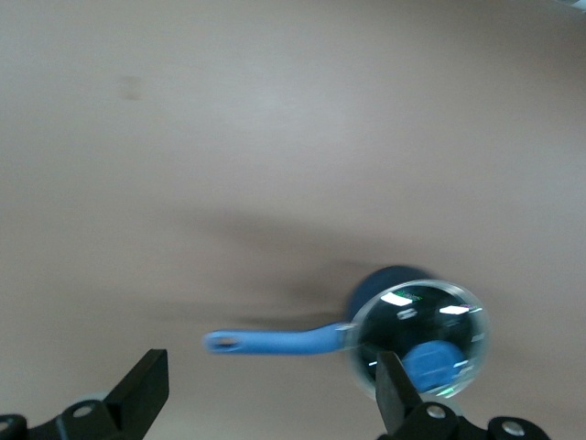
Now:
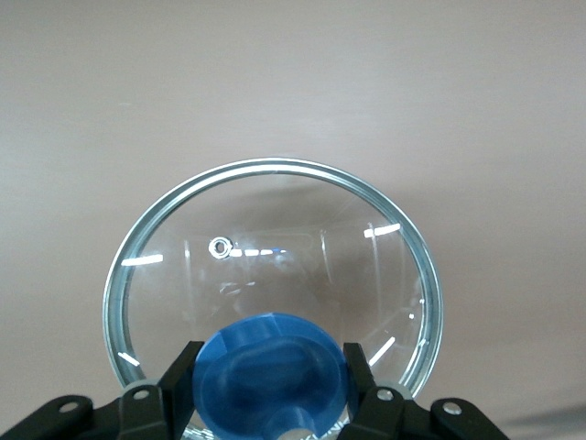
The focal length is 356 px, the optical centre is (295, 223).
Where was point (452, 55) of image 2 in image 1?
[251, 46]
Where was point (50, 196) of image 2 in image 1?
out of view
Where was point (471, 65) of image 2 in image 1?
[260, 57]
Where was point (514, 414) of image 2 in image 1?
[233, 305]
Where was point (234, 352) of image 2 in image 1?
moved
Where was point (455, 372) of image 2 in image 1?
[201, 263]
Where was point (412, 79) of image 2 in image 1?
[222, 51]
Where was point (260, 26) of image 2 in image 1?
out of view
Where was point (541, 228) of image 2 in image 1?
[279, 181]
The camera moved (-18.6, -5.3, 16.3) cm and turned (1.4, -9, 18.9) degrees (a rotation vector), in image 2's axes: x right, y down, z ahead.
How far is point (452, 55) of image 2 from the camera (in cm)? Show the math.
Match in image 1: (251, 46)
Lens distortion: small
Corrected for the turn = (251, 46) rotated by (-1.4, 9, -18.9) degrees = (254, 74)
Parallax in x = 254 - 452 = -198 px
Pixels from centre = 254 - 295 = -41 px
Depth = (focal length × move right - pixels from centre × move ahead) / parallax = (356 × (-18.6) - (-41) × 16.3) / (-198) = (-6621.6 - (-668.3)) / (-198) = -5953.3 / (-198) = 30.1 cm
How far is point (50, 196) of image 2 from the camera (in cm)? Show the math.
Match in image 1: out of view, so can't triangulate
Depth by eye ≈ 34.2 cm
